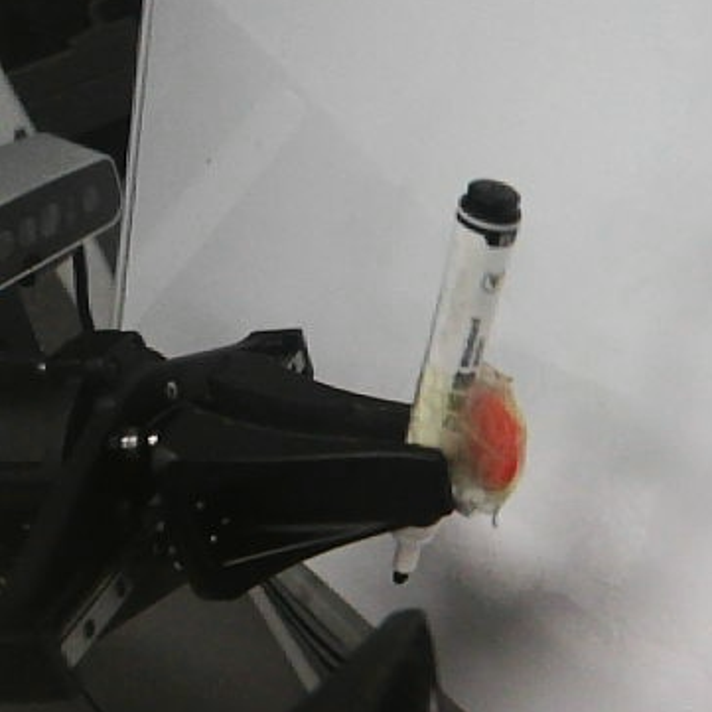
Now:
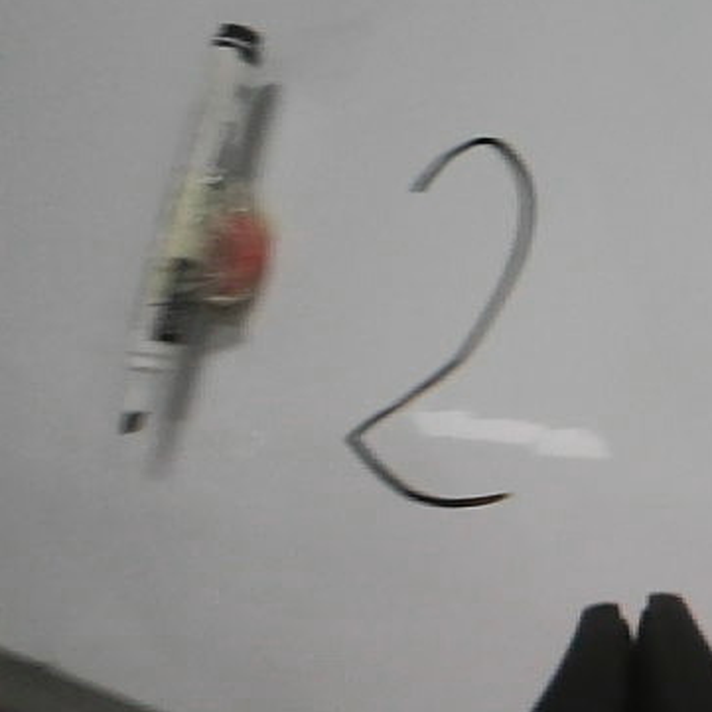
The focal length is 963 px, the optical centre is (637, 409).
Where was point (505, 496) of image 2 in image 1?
out of view
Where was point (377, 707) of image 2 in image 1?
out of view
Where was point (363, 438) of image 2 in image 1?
out of view
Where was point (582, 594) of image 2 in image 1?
out of view
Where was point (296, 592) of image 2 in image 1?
out of view
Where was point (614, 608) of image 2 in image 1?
on the gripper
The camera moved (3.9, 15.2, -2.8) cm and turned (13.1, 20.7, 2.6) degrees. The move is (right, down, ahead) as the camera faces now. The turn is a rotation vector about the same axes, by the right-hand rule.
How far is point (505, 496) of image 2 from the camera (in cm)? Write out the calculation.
Match in image 1: out of view, so can't triangulate
Depth: about 28.0 cm
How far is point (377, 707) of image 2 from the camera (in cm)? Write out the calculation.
Match in image 1: out of view, so can't triangulate
Depth: about 28.7 cm
